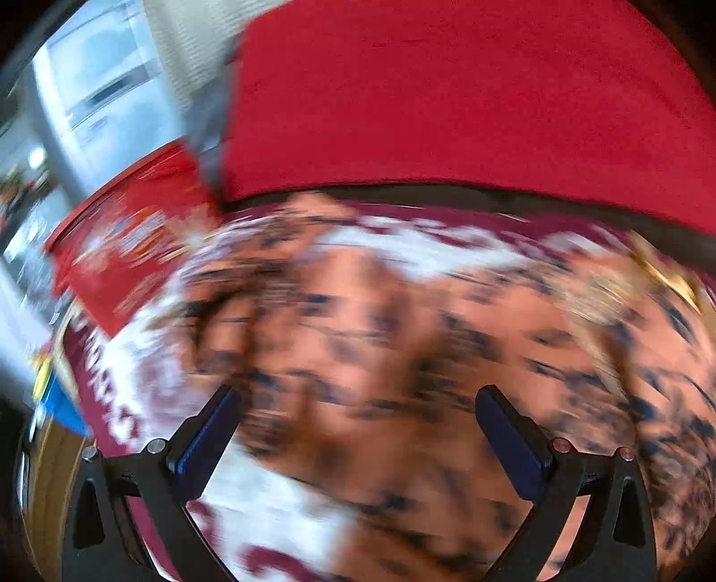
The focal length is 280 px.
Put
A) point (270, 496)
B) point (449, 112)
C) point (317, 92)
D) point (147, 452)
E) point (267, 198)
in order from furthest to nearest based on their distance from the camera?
point (267, 198)
point (317, 92)
point (449, 112)
point (270, 496)
point (147, 452)

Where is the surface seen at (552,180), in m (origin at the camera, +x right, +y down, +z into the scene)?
(0.225, -0.145, 0.231)

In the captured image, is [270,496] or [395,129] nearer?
[270,496]

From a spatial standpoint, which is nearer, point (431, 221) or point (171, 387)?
point (171, 387)

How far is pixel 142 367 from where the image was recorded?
228 mm

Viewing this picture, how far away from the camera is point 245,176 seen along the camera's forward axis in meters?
0.44

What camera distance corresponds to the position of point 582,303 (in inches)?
5.64

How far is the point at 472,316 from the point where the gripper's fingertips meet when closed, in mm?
89

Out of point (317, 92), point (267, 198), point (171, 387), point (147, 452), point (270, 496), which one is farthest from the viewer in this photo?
point (267, 198)

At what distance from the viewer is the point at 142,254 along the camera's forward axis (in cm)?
30.6

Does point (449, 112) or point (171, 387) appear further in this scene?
point (449, 112)

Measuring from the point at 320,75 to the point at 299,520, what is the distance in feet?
1.76

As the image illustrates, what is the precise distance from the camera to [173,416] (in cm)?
18.0

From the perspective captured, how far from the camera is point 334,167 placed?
357 millimetres

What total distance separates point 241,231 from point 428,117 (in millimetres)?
306

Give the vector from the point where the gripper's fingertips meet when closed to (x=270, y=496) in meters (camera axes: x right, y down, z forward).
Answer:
(-0.053, 0.083, 0.005)

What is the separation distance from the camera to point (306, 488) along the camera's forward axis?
0.14 metres

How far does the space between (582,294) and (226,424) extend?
225 mm

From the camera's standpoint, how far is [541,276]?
17.1 cm

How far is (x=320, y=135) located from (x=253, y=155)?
0.486 feet

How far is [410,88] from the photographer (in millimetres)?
273

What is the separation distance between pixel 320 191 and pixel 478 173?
22.7 centimetres

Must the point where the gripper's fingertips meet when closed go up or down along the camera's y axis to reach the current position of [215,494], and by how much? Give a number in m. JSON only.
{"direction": "down", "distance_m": 0.092}

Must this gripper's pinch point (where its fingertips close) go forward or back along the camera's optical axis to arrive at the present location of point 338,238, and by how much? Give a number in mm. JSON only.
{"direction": "forward", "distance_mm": 146}

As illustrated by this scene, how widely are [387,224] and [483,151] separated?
6.05 inches

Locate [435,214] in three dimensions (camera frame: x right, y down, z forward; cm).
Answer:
(8.9, -10.5, 28.9)

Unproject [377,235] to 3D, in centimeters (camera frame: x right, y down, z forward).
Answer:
(2.2, -7.3, 27.2)
